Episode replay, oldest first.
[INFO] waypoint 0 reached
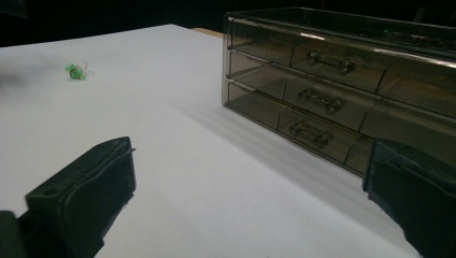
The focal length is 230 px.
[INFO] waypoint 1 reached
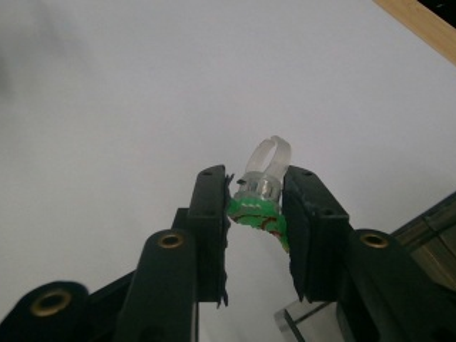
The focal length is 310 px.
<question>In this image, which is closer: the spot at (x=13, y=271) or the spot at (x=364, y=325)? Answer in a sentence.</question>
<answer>Of the spot at (x=13, y=271) and the spot at (x=364, y=325), nearest the camera position is the spot at (x=364, y=325).</answer>
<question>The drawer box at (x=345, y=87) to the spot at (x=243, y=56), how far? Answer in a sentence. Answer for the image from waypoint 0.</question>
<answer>The distance of the drawer box at (x=345, y=87) from the spot at (x=243, y=56) is about 10.5 cm.</answer>
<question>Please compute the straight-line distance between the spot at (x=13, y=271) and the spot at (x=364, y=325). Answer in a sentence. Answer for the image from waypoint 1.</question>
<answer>The spot at (x=364, y=325) lies at a distance from the spot at (x=13, y=271) of about 19.7 cm.</answer>
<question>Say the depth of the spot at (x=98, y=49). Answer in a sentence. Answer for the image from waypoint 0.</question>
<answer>The range from the camera to the spot at (x=98, y=49) is 47.9 cm.</answer>
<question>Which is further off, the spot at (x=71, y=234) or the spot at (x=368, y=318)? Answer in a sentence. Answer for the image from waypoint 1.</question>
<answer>Out of the spot at (x=71, y=234) and the spot at (x=368, y=318), the one further from the camera is the spot at (x=71, y=234).</answer>
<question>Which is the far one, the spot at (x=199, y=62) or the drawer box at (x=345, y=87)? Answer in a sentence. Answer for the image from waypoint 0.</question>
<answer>From the camera's viewpoint, the farther of the spot at (x=199, y=62) and the drawer box at (x=345, y=87) is the spot at (x=199, y=62).</answer>
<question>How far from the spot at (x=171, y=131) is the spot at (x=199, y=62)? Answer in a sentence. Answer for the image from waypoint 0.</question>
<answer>The actual distance between the spot at (x=199, y=62) and the spot at (x=171, y=131) is close to 22.0 cm.</answer>
